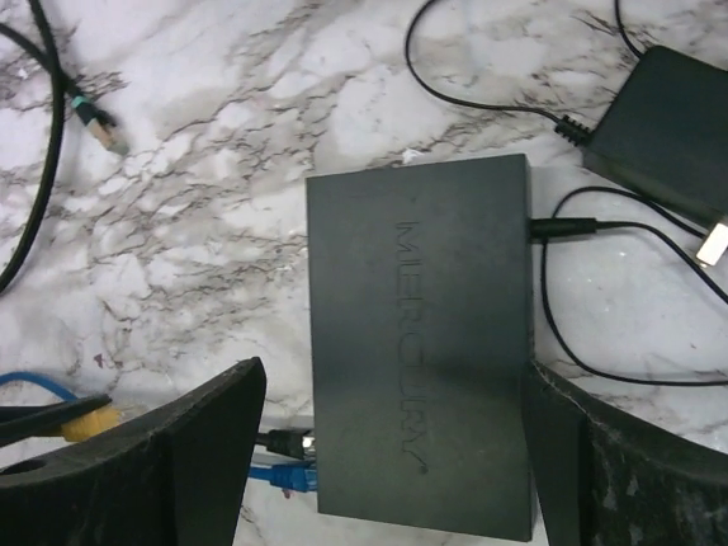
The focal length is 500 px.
If the gripper were to line up with the adapter at <708, 142>, would it shift left or right?
right
Does the yellow plug lie left or right of the jaws?
left
How far must the jaws travel forward to reach the level of the adapter at <708, 142> in cm? Digits only.
7
How far back from the lens is the yellow plug in cm? Digits only.
21
